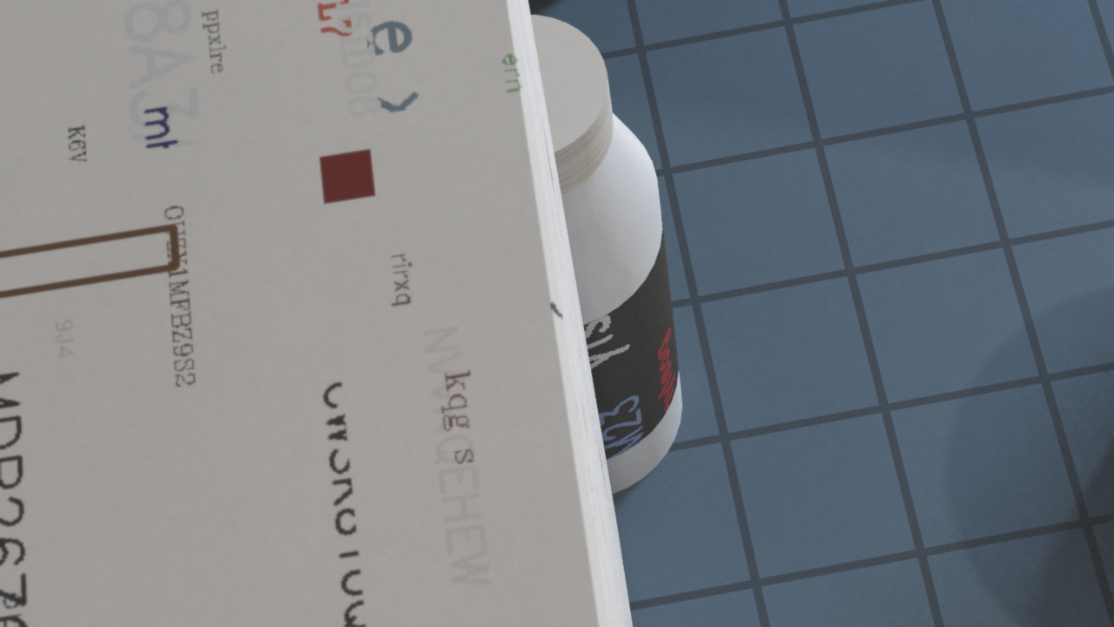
estimated depth of pixel x=108, y=137 (cm): 25.3
pixel x=922, y=473 camera range (cm): 54.7
pixel x=673, y=392 depth (from camera) (cm): 54.2
farther from viewpoint pixel x=498, y=468 vs pixel x=635, y=294: pixel x=635, y=294
depth to pixel x=725, y=16 (cm): 60.8
measured depth of pixel x=646, y=364 (cm): 51.8
